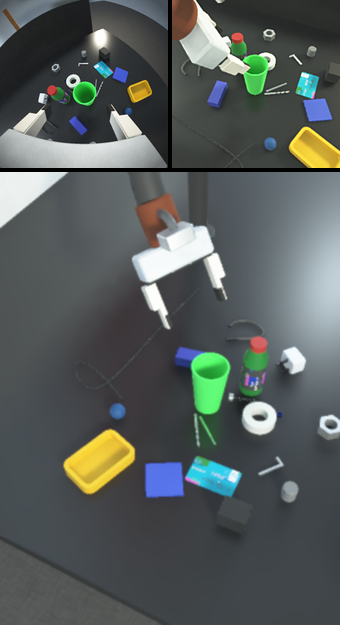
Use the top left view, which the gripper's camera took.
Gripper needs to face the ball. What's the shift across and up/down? 7.0 inches right and 3.1 inches down
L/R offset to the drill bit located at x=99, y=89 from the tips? 2.9 inches right
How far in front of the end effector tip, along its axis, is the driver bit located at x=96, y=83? 8.6 inches
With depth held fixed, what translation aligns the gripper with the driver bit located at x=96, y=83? 2.5 inches right and 0.2 inches up
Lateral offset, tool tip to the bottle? 2.8 inches left
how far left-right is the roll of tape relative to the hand 1.9 inches left
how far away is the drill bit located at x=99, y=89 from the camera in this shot 13.2 inches
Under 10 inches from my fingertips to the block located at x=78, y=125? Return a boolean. true
